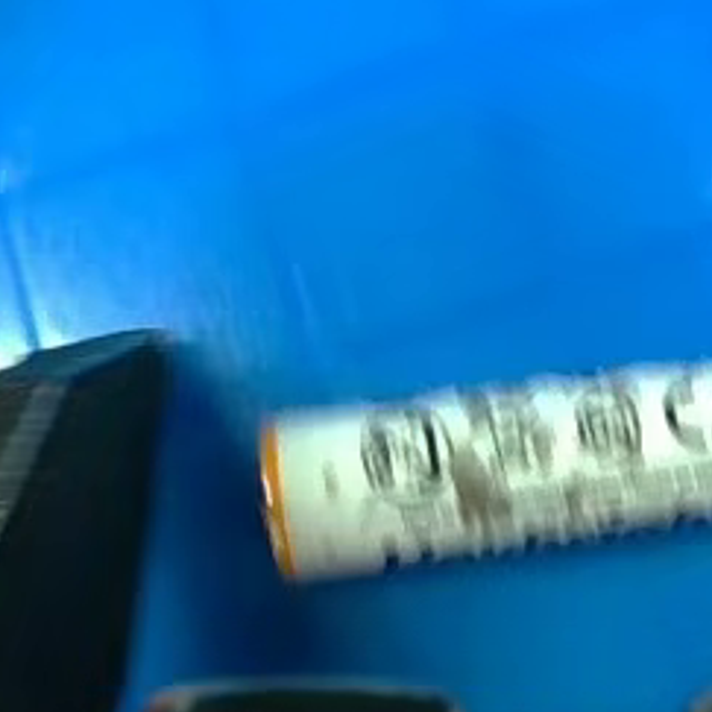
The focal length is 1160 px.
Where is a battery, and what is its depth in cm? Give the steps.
Pixel: (540, 461)
Endpoints: (527, 381), (549, 544)
Size in the image = sqrt((549 - 527)^2 + (544 - 381)^2) = 164 px
Actual size ≈ 1.4 cm
Distance = focal length * actual size / size in the image = 1160 * 1.4 / 164 = 9.9 cm
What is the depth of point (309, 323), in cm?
11.1
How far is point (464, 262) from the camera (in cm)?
11.2
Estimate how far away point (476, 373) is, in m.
0.109
